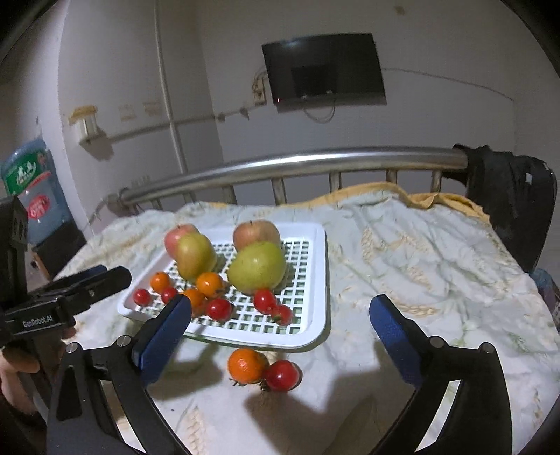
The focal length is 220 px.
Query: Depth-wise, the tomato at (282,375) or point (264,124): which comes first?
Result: the tomato at (282,375)
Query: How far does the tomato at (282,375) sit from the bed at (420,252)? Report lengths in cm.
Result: 28.4 cm
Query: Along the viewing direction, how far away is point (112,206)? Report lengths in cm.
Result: 66.5 cm
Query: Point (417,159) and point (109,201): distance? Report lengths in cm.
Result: 102.7 cm
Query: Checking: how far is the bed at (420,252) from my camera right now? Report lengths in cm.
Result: 30.0 cm
